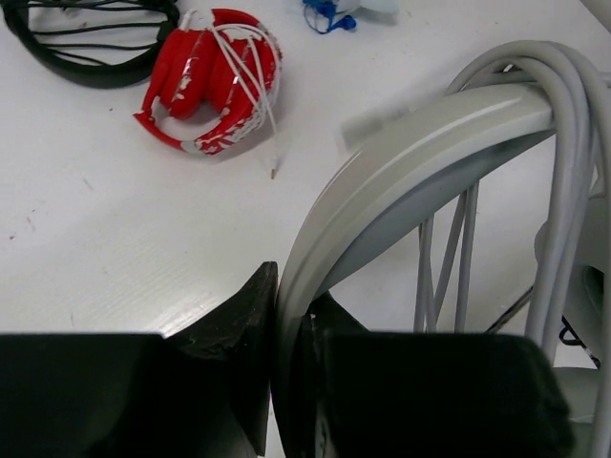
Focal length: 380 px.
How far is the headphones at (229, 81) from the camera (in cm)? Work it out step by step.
True span ≈ 12.3 cm
Opposite edges: (150, 77), (278, 85)
Apparent span = √((278 - 150)² + (85 - 77)²) = 128 px
Depth = focal length × true span / apparent span = 380 × 12.3 / 128 = 36.5 cm
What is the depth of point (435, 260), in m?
0.423
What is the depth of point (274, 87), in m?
0.371
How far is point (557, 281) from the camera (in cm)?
9.7
